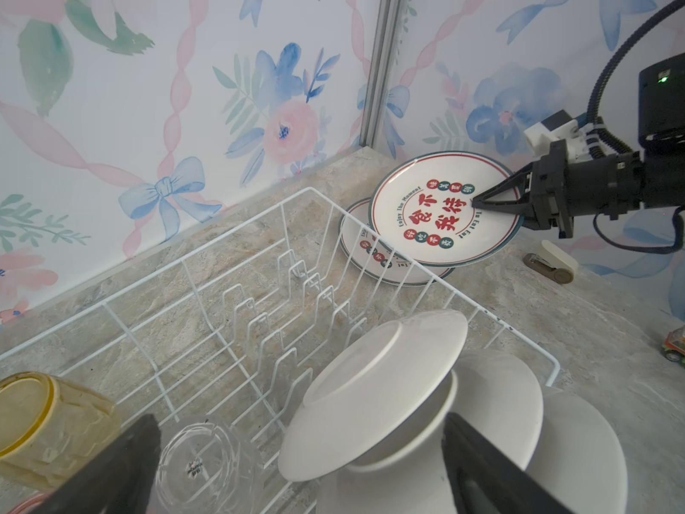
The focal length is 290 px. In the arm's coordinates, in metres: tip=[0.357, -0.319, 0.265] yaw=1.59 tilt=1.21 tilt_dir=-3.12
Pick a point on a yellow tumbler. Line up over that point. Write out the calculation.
Yellow tumbler: pixel (29, 423)
Where the gripper would land: (300, 486)
Gap right in the image: about -0.210 m
Gap up in the image: about 0.041 m
Image right, in the arm's axes = (cos(yaw), sin(yaw)) = (cos(1.59), sin(1.59)) = (-0.019, 1.000)
Image up, in the arm's axes = (-sin(yaw), cos(yaw)) = (-1.000, -0.019)
Move = gap right * image right + gap up * image up = -0.210 * (-0.019, 1.000) + 0.041 * (-1.000, -0.019) = (-0.037, -0.211) m
New position = tip + move = (0.357, -0.319) + (-0.037, -0.211) = (0.320, -0.530) m
Distance to move = sqrt((-0.037)^2 + (-0.211)^2) = 0.214 m
Lined up before the move (within 0.02 m)? 0.214 >= 0.02, so no
